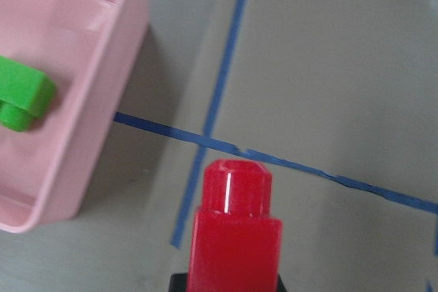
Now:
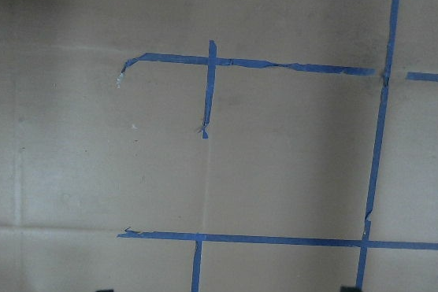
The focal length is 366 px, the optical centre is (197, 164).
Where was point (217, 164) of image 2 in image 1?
out of view
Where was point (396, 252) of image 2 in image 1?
out of view
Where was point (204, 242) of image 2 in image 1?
out of view
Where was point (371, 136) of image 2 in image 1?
out of view
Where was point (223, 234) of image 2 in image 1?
out of view
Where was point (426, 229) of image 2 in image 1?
out of view
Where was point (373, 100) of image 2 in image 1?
out of view
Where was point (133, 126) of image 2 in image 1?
out of view
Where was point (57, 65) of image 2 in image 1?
out of view
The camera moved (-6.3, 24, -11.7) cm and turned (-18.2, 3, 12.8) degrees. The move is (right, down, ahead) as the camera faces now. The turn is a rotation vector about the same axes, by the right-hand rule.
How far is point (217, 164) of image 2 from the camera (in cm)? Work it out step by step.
Match in image 1: out of view, so can't triangulate
Estimated depth ≈ 49.9 cm
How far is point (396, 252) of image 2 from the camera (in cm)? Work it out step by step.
Match in image 1: out of view, so can't triangulate
Estimated depth ≈ 53.2 cm
